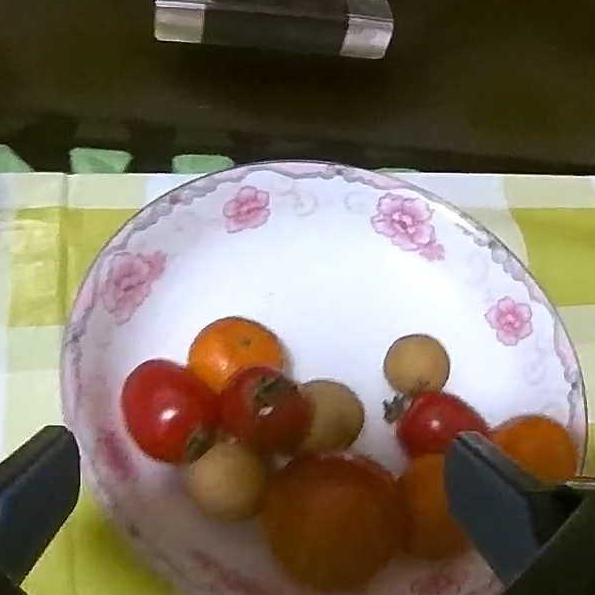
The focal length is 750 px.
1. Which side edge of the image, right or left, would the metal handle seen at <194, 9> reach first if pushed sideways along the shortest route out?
Left.
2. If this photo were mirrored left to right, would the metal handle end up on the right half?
Yes.
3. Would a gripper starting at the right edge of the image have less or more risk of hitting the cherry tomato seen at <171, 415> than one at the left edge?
Less.
